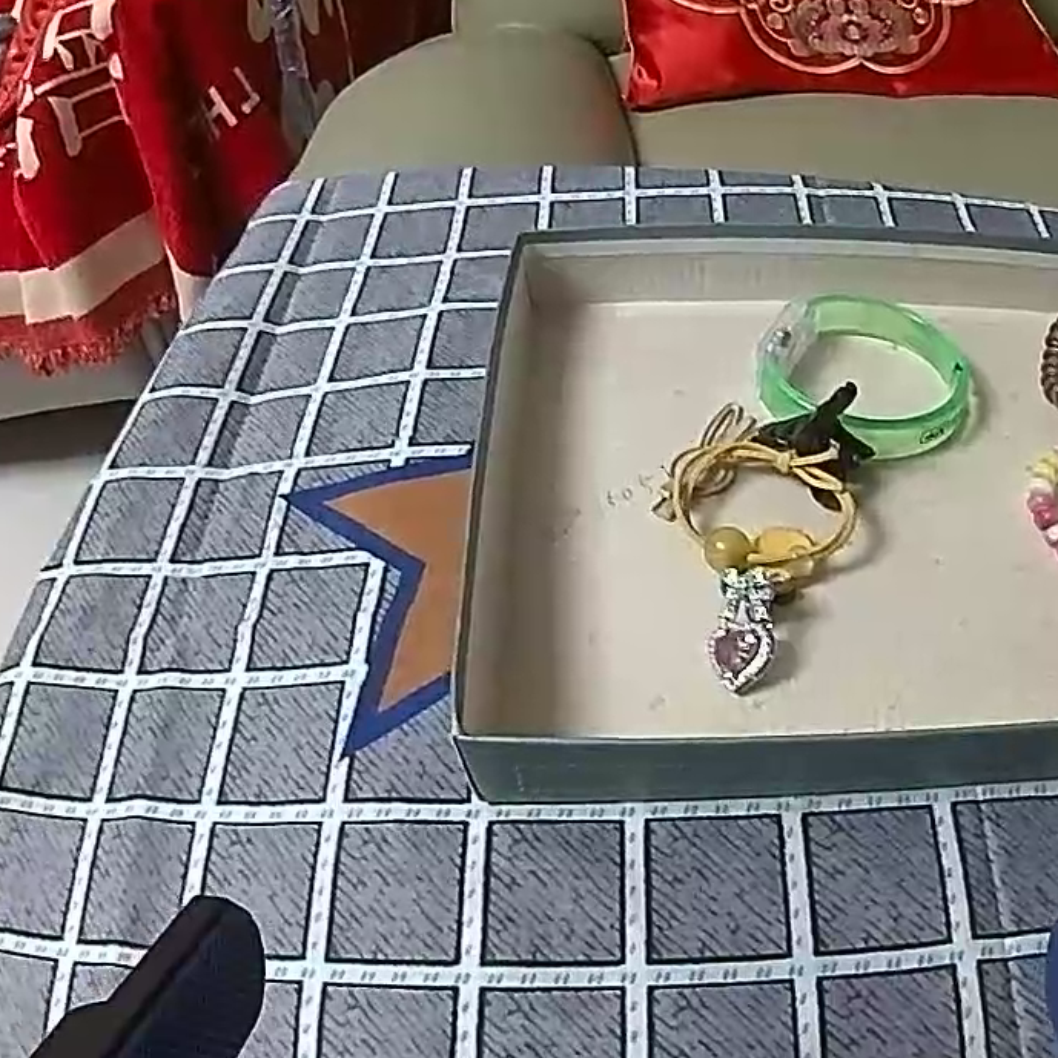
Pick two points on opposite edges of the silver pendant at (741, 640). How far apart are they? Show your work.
Physical size ~ 3.5 cm
Endpoints: (741, 567), (741, 693)
Apparent size = 693 - 567 = 126 px
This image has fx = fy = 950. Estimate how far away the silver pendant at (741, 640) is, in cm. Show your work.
Depth = focal length * physical size / apparent size = 950 * 3.5 / 126 = 26.4 cm
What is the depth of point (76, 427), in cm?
110.0
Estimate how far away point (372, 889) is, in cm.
22.3
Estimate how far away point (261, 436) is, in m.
0.32
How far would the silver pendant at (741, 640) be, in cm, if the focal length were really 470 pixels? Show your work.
Depth = focal length * physical size / apparent size = 470 * 3.5 / 126 = 13.1 cm
